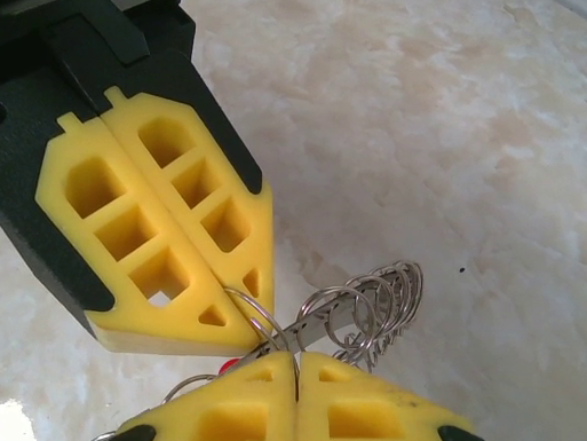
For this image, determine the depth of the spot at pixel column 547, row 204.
34.8 cm
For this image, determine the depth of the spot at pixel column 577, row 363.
28.1 cm
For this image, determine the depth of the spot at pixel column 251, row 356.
10.8 cm
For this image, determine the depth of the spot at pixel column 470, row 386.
27.3 cm
